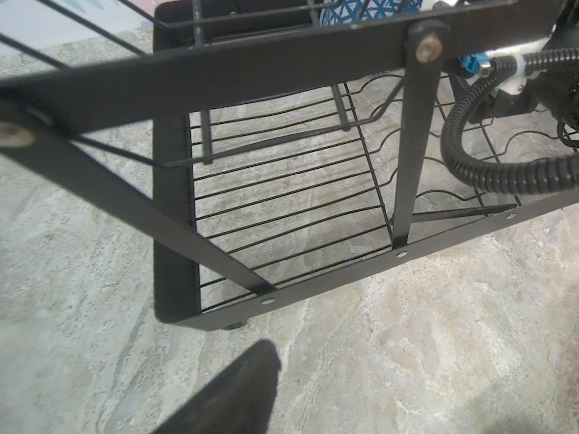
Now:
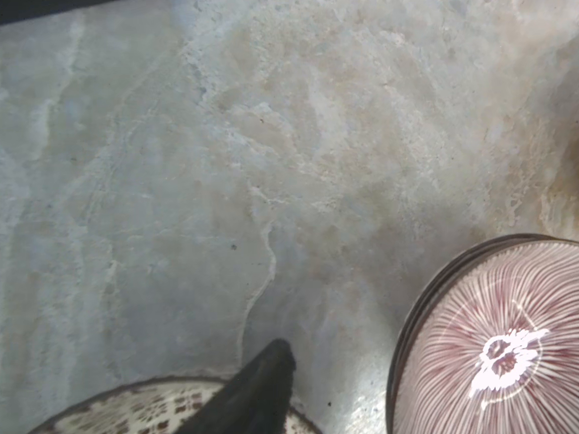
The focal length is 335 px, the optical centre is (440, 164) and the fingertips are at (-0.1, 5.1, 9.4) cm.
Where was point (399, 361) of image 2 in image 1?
out of view
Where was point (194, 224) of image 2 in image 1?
[361, 430]
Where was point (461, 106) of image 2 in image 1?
[529, 334]
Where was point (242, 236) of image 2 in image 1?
out of view
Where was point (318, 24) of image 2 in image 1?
[436, 280]
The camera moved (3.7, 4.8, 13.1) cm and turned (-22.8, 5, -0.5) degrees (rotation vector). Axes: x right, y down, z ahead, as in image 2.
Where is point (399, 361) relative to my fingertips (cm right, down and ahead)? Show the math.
Match in image 1: out of view, so can't triangulate
Depth ≈ 12.3 cm
Right of the camera ≈ -1.5 cm
Down from the camera ≈ 6.8 cm
From the fingertips = (right, down, depth) - fingertips = (-1.5, 6.8, 12.3) - (-0.1, 5.1, 9.4) = (-1.4, 1.7, 2.9) cm
Between the fingers? no
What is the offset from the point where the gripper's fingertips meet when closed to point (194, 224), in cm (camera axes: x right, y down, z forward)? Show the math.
Match in image 1: (361, 430)
Lens distortion: small
Corrected for the turn = (361, 430) rotated by (22.8, -5, 0.5) degrees = (346, 260)
Shift in x = 346 - 194 = 152 px
Pixels from centre = 346 - 440 = -94 px
Depth = (focal length · move right - pixels from centre · move ahead) / shift = (335 · 3.7 - (-94) · 13.1) / 152 = (1239.5 - (-1231.4)) / 152 = 2470.9 / 152 = 16.3 cm
Right of the camera ≈ -12.0 cm
Down from the camera ≈ 2.7 cm
From the fingertips = (right, down, depth) - fingertips = (-12.0, 2.7, 16.3) - (-0.1, 5.1, 9.4) = (-11.9, -2.4, 6.9) cm
Between the fingers? no
